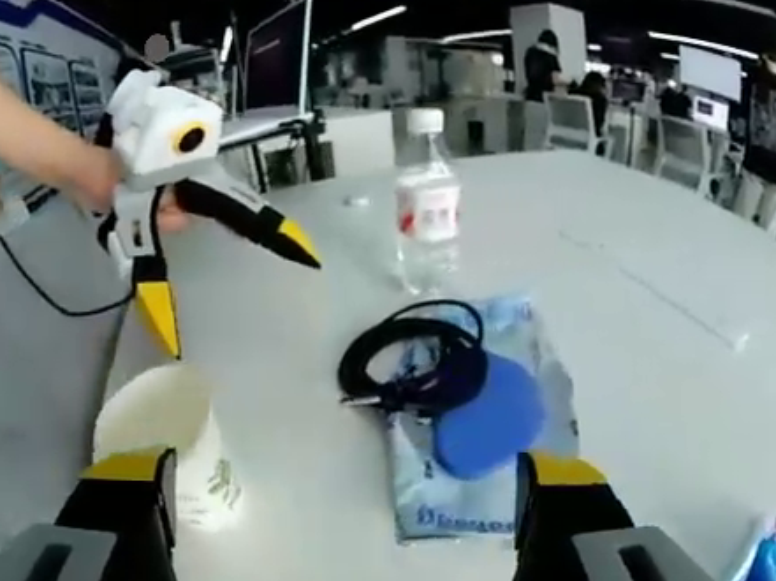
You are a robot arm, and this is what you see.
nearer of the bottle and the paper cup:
the paper cup
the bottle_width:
55 mm
